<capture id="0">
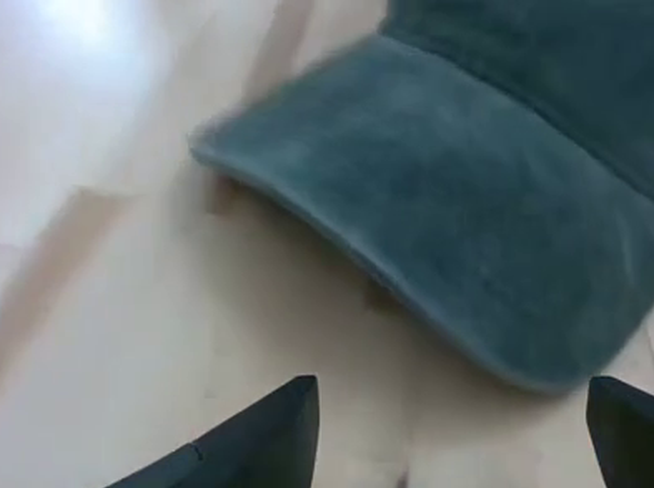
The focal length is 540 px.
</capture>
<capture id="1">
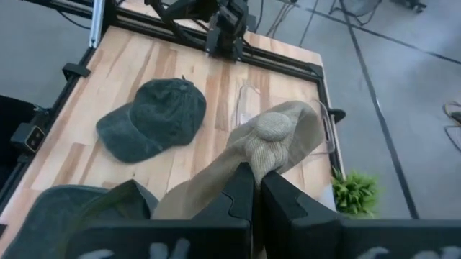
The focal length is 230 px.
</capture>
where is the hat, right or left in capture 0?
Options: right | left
right

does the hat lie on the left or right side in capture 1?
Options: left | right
left

